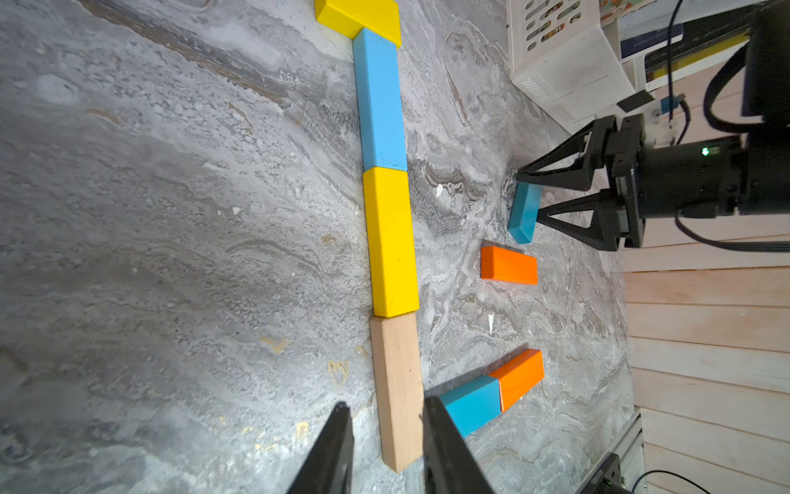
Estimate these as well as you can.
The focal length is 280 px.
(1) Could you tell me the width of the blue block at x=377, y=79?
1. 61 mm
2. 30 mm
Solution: 2
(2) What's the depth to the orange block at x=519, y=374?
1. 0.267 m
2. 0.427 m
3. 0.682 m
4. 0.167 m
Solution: 1
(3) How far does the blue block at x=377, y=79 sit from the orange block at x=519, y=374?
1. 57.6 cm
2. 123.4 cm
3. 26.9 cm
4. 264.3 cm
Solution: 3
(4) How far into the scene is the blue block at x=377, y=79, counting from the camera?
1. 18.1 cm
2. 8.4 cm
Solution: 1
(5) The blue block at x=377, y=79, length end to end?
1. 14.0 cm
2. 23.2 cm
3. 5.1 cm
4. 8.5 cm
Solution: 4
